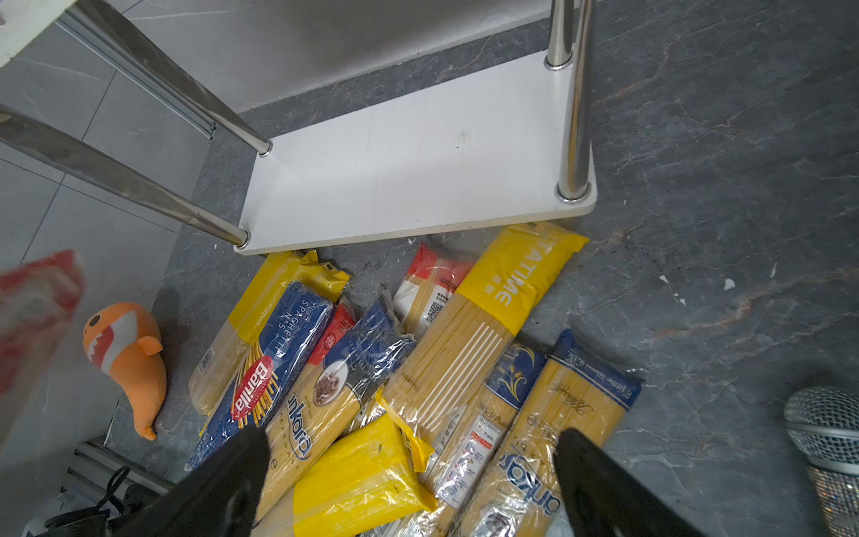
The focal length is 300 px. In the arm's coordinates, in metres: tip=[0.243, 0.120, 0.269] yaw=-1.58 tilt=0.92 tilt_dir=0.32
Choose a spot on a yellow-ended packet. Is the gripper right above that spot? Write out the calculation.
Yellow-ended packet: at (359, 489)
Spot straight below the gripper: (501, 410)
Gap right in the picture ≈ -0.145 m
Gap up in the picture ≈ -0.069 m
Picture right, in the arm's axes = (cos(yaw), sin(yaw)) = (cos(-1.58), sin(-1.58)) = (-0.009, -1.000)
Picture up, in the arm's axes = (-sin(yaw), cos(yaw)) = (1.000, -0.009)
Move = gap right * picture right + gap up * picture up = -0.145 * (-0.009, -1.000) + (-0.069) * (1.000, -0.009) = (-0.068, 0.146) m
New position = tip + move = (0.243, 0.120) + (-0.068, 0.146) = (0.175, 0.266) m
Distance to move = sqrt((-0.068)^2 + 0.146^2) = 0.161 m
Lined up (within 0.02 m)? 0.161 >= 0.02, so no
